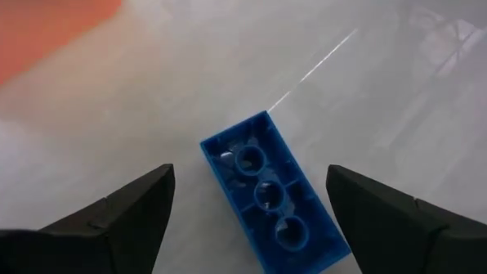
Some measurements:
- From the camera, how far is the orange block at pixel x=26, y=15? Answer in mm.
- 123 mm.
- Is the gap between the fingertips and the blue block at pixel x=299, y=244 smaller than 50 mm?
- Yes.
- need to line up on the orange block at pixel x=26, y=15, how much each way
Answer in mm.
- Left: 105 mm, up: 64 mm.
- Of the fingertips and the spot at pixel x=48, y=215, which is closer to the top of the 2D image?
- The fingertips.
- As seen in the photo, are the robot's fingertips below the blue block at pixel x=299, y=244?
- No.
